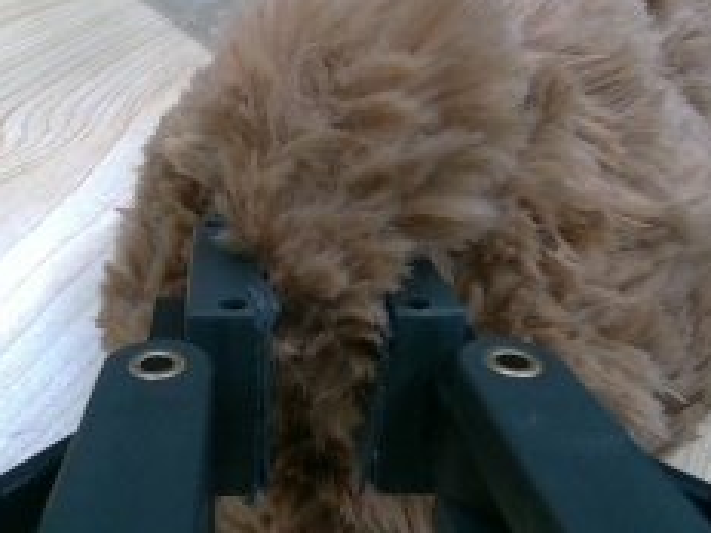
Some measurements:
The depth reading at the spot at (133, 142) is 0.232 m.
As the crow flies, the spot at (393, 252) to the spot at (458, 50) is 0.029 m.
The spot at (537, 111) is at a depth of 0.105 m.
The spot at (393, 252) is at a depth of 0.091 m.
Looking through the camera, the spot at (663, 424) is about 0.111 m away.
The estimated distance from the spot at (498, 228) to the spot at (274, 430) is 0.044 m.
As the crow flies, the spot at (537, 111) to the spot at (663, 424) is 0.053 m.
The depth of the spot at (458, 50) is 0.095 m.
